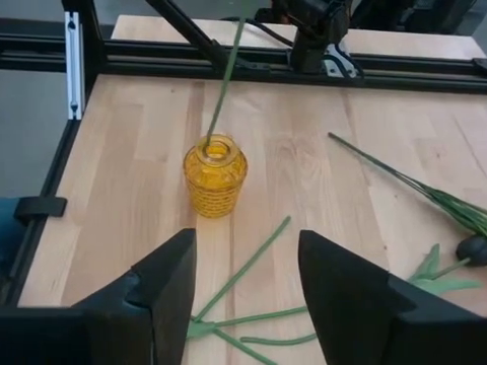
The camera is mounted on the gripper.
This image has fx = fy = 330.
the green stem at pixel (240, 273) distance from lens (m): 0.375
the yellow vase at pixel (215, 166) distance from lens (m): 0.347
the yellow vase at pixel (215, 166) width, estimated (m): 0.067
